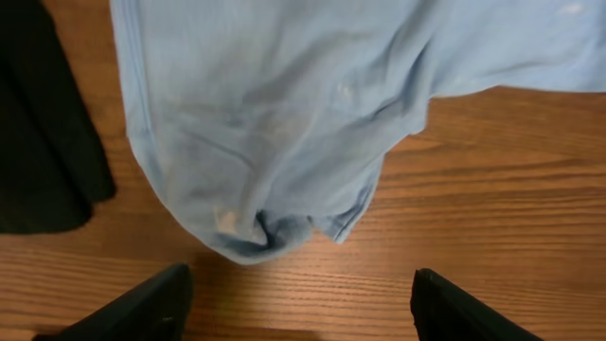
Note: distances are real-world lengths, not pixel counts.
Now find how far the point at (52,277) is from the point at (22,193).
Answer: 8.8 cm
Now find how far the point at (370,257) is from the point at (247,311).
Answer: 11.7 cm
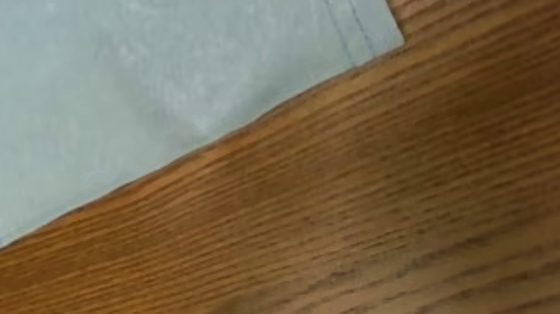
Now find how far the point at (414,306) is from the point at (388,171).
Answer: 4.8 cm
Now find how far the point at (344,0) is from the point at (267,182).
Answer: 6.2 cm
